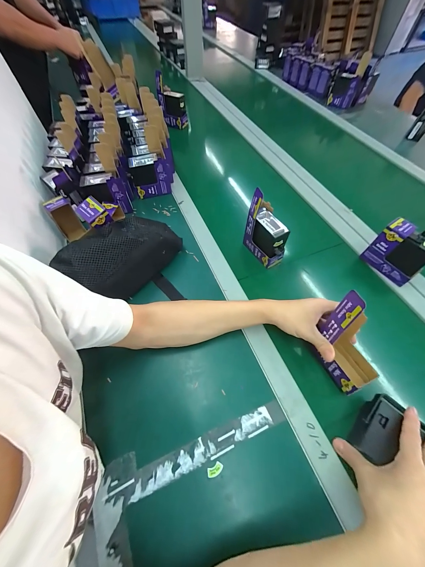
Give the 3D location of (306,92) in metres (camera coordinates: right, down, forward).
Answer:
(0.461, -0.933, 1.068)

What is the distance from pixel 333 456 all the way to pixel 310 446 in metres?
0.03

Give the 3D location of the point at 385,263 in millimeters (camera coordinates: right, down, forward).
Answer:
(376, -43, 474)

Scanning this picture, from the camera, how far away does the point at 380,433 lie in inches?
12.21

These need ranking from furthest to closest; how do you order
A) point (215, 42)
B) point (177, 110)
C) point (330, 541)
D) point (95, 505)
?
1. point (215, 42)
2. point (177, 110)
3. point (95, 505)
4. point (330, 541)

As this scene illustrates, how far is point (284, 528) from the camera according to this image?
281 mm

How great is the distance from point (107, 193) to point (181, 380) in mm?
479

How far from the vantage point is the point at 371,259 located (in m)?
0.50

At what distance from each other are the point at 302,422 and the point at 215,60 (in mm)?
2373

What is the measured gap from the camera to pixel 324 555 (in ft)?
0.72

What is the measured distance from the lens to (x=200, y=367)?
38.3 centimetres

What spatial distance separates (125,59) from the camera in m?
0.86

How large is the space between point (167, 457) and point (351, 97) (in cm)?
140.7

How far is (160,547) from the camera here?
0.28m

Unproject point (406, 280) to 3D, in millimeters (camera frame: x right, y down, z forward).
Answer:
(402, -7, 453)

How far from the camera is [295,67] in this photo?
3.532ft

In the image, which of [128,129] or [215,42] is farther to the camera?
[215,42]

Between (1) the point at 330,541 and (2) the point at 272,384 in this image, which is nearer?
(1) the point at 330,541

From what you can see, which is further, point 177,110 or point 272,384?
point 177,110

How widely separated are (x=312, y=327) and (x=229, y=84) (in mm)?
1876

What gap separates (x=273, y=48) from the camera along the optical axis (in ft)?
4.21

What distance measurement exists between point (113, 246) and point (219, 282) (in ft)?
0.73

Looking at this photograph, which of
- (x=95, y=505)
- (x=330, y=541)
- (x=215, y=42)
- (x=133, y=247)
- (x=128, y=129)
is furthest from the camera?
(x=215, y=42)
